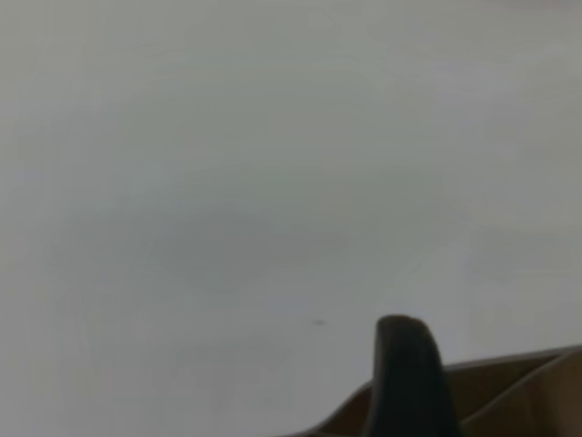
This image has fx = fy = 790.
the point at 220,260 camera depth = 47.8 centimeters.
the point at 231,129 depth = 51.4 centimeters.
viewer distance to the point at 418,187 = 50.3 centimeters.
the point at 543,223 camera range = 49.7 centimeters.
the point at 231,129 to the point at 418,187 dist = 12.6 centimeters.
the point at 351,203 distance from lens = 49.7 centimeters.
